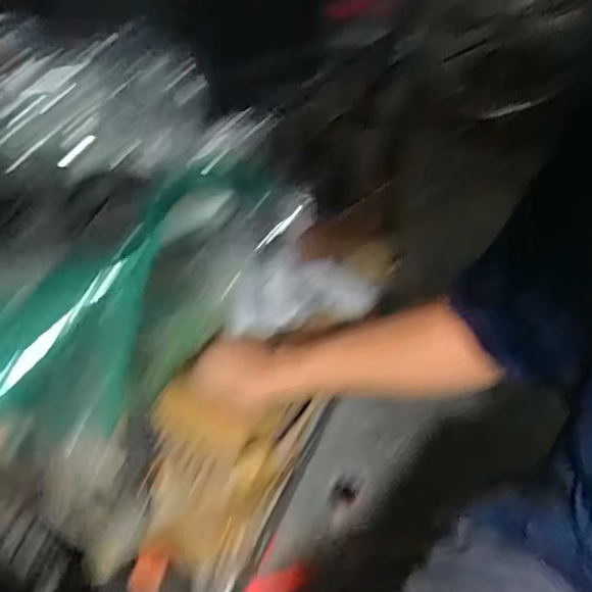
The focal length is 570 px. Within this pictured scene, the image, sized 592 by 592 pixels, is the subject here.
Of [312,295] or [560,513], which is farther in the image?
[312,295]

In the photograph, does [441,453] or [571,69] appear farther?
[571,69]

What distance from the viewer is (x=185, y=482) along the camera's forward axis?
60.9cm

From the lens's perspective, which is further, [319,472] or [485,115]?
[485,115]

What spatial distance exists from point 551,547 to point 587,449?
0.087 metres

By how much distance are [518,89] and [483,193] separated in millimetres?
346

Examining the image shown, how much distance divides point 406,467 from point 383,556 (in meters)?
0.145

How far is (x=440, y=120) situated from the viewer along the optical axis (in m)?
1.847

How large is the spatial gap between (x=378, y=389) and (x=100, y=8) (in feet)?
1.505

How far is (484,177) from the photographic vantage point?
194.6cm

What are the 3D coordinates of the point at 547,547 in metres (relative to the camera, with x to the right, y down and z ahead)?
(0.180, 0.180, 0.410)

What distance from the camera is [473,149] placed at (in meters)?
1.934

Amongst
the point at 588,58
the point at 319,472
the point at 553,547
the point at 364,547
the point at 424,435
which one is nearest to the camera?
the point at 553,547

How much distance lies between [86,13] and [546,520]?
23.97 inches

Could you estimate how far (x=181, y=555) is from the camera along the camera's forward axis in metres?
0.704

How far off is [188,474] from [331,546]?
14.60 inches

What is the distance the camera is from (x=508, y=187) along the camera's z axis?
197.5 centimetres

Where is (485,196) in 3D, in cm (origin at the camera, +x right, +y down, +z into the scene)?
(64.3, -33.8, 193.9)

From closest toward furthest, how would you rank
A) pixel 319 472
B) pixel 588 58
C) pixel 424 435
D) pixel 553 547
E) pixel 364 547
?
pixel 553 547
pixel 364 547
pixel 424 435
pixel 319 472
pixel 588 58

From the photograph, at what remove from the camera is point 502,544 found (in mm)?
434

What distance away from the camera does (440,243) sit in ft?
6.034

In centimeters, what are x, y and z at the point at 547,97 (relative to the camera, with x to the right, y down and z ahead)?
(82.8, -65.4, 188.0)

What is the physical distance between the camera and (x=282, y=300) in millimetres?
764
